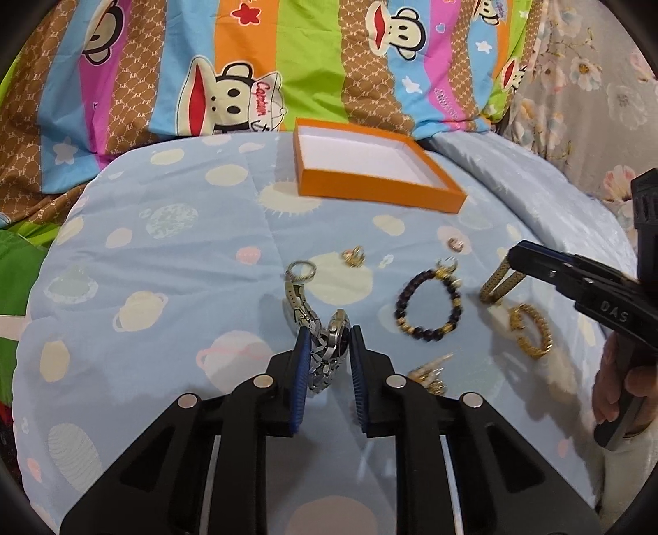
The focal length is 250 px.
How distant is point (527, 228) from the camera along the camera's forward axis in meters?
0.34

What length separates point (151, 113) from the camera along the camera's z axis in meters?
0.32

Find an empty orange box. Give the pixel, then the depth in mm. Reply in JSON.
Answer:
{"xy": [370, 191], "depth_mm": 254}

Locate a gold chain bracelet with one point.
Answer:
(531,329)

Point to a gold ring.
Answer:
(354, 257)

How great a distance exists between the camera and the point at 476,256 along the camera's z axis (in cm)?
24.3

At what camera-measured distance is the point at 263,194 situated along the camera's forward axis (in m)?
0.24

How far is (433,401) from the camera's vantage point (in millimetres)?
62

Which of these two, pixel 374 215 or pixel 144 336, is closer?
pixel 144 336

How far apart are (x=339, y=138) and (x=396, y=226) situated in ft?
0.76

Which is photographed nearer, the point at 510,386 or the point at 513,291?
the point at 510,386

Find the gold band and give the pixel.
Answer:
[500,284]

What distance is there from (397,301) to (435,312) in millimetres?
32

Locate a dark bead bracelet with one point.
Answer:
(428, 304)

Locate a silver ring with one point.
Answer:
(302,269)

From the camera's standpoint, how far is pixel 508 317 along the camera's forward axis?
0.19 m

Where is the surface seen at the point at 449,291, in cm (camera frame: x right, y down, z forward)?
(10.2, 2.1, 19.6)

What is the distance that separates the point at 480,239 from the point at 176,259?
1.045 ft

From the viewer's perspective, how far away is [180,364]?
12.0 cm

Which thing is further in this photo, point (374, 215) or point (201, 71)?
point (201, 71)

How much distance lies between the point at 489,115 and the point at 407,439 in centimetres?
116.5

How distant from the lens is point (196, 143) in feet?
1.00

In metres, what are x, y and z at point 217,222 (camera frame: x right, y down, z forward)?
(-0.096, -0.038, 0.203)
